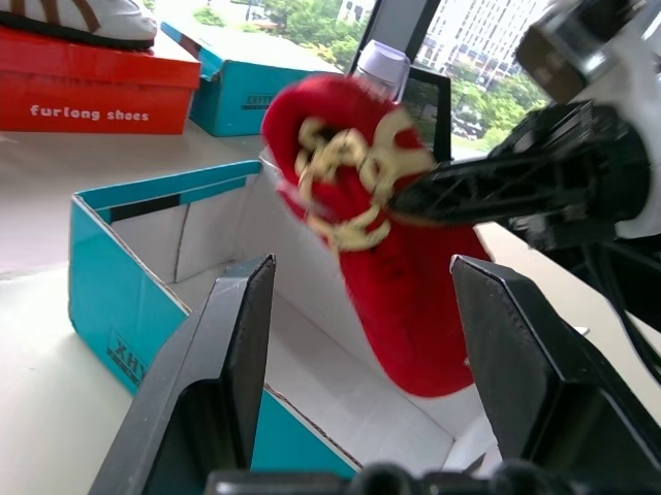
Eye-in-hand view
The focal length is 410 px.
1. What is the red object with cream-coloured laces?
It is a red shoe.
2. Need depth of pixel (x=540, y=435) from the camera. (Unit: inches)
2.5
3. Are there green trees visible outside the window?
Yes, there are.
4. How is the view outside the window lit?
The view outside is bright with daylight, and parts of it look washed out.
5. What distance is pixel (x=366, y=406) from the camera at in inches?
9.9
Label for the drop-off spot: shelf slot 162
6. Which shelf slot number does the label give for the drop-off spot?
The label gives shelf slot 162.
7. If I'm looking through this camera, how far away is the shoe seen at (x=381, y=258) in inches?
6.6
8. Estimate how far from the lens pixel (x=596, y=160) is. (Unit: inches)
6.1
